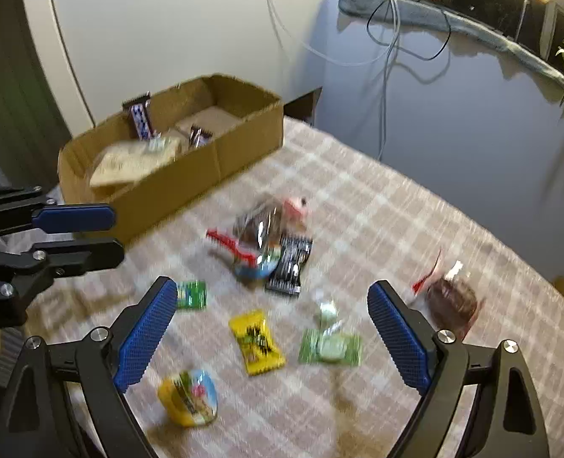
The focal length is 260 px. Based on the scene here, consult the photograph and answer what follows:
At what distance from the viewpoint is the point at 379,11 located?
1.390ft

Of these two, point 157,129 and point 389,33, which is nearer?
point 157,129

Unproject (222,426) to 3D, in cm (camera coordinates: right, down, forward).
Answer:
(-3.9, 14.0, 14.1)

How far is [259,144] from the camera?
0.924 feet

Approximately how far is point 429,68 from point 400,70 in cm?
8.0

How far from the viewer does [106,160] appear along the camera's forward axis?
0.251m

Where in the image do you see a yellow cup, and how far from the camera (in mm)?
(188, 398), 139 mm

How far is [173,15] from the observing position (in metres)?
0.284

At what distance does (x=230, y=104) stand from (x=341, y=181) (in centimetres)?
21.1

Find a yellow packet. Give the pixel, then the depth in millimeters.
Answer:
(256, 343), 176 millimeters

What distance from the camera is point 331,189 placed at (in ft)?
0.894

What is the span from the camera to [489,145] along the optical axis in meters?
0.456

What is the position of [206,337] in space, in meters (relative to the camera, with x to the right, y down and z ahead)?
(-0.057, 0.084, 0.182)

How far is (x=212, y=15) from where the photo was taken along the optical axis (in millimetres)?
334

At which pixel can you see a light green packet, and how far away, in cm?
(330, 346), 17.8 cm

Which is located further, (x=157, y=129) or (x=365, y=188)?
(x=157, y=129)

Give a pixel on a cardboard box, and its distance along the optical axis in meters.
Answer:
(201, 172), 0.244 meters

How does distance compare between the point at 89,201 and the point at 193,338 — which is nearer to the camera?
the point at 193,338

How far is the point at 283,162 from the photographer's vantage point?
29.8 centimetres

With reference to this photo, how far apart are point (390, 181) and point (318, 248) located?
0.422 feet

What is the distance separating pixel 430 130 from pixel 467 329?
1.876 feet
